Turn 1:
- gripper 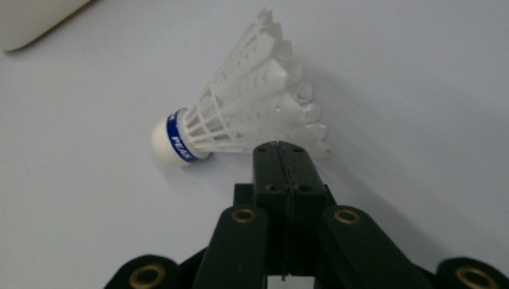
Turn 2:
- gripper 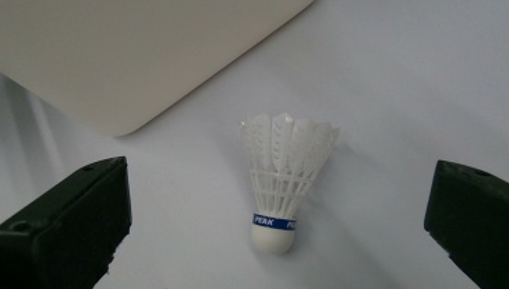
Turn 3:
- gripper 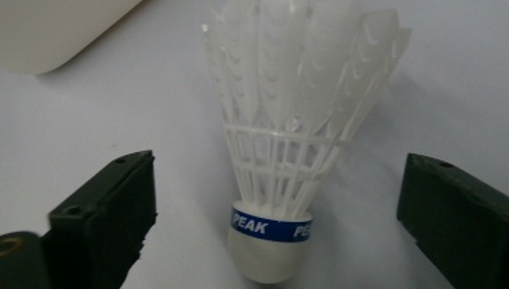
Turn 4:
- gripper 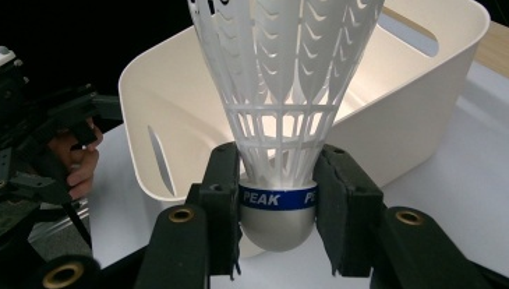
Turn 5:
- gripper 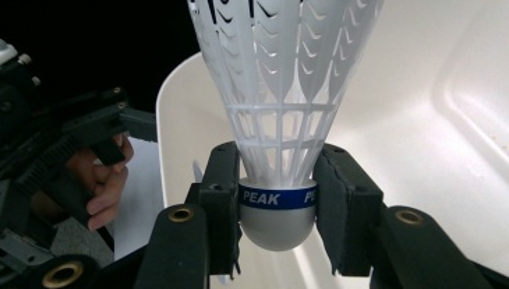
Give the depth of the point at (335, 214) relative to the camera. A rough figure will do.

Roughly 0.08 m from the viewpoint.

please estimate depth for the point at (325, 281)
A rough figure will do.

About 0.24 m from the camera.

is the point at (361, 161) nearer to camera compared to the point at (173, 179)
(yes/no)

No.

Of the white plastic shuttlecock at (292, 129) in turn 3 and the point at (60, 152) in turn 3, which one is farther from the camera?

The point at (60, 152) in turn 3.

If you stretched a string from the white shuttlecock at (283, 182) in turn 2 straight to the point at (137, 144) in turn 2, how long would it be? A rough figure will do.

About 0.14 m apart.

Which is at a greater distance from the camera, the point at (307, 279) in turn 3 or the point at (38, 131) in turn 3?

The point at (38, 131) in turn 3 is the farther one.

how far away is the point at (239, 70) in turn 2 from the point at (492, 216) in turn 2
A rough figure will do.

Somewhere around 0.22 m.

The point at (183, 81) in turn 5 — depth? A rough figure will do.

Depth: 0.20 m.

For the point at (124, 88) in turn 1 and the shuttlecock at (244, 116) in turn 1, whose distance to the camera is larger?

Looks like the point at (124, 88) in turn 1.

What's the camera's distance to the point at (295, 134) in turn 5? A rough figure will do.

About 0.08 m from the camera.

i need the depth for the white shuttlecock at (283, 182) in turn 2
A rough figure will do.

Around 0.18 m.

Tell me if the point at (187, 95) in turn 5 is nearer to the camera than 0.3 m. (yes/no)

Yes.

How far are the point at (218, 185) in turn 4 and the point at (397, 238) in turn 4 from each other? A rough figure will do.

roughly 0.04 m

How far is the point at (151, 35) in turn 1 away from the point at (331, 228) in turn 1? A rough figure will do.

Close to 0.20 m.

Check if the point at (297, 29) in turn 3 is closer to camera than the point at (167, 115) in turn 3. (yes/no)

Yes.

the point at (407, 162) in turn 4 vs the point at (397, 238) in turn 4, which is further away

Looks like the point at (407, 162) in turn 4.

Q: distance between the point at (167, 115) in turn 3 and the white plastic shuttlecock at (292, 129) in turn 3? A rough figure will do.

Approximately 0.08 m.

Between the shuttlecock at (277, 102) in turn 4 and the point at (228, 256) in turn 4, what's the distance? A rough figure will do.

I get 0.04 m.

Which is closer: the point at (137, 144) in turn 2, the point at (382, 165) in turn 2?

the point at (382, 165) in turn 2

